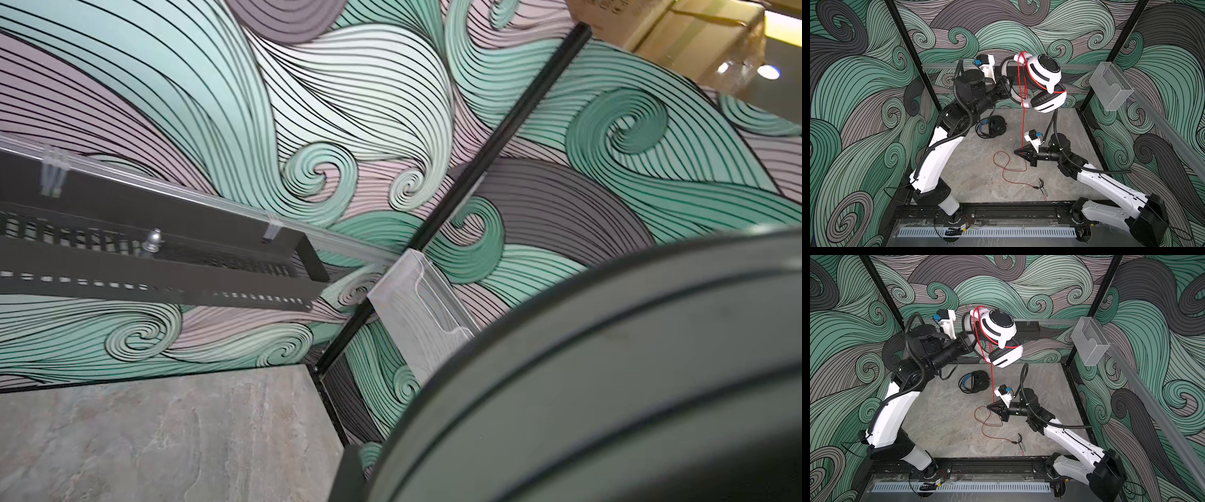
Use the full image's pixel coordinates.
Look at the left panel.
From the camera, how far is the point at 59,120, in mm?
359 mm
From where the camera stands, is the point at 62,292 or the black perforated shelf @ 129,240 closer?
the point at 62,292
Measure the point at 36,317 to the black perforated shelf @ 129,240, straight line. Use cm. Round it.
23 cm
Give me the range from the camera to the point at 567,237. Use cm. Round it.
70 cm
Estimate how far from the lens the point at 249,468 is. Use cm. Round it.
65 cm
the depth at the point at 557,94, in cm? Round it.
75 cm
